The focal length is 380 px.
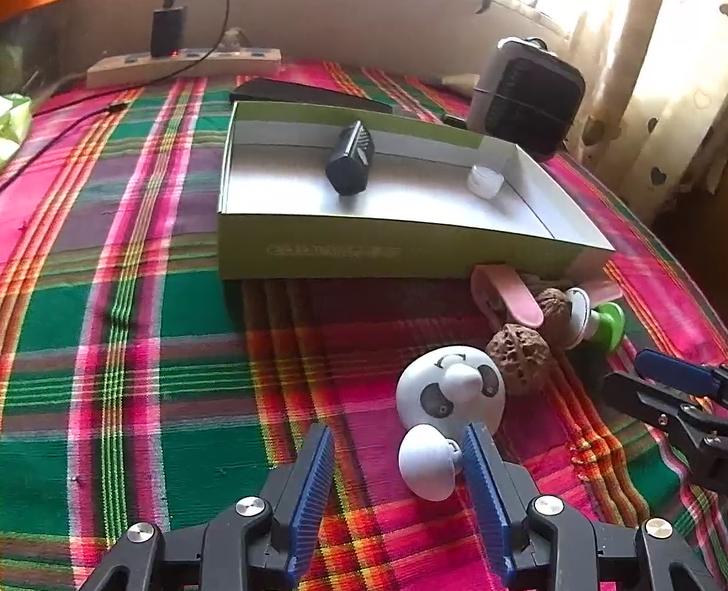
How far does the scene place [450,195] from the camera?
0.887 ft

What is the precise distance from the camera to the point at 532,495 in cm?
7.3

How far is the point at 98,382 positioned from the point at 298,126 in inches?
8.46

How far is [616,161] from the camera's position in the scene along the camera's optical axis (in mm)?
768

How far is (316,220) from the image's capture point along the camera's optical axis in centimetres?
15.1

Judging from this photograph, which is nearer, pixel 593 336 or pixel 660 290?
pixel 593 336

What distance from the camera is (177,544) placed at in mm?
62

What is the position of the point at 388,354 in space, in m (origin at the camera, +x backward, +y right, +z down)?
(-0.158, 0.010, 0.025)

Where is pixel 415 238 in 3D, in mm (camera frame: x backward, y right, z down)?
(-172, 23, -26)

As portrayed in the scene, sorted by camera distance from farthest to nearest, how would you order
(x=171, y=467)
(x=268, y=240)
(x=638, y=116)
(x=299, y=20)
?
(x=638, y=116) > (x=299, y=20) > (x=268, y=240) > (x=171, y=467)

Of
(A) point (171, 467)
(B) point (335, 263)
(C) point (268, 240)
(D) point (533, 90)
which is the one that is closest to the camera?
(A) point (171, 467)

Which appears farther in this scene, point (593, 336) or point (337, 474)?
point (593, 336)

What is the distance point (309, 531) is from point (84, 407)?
0.329 ft

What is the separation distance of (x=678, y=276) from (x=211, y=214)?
0.467 metres

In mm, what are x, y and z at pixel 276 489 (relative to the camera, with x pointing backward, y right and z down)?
(-80, -22, 45)

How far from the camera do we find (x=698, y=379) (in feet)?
0.505

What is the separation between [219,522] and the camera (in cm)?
6.6

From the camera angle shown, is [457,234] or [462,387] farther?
[457,234]

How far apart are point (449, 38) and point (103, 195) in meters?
0.622

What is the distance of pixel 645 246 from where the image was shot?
0.350 metres

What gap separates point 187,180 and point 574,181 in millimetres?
431

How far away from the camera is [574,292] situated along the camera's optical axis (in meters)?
0.180
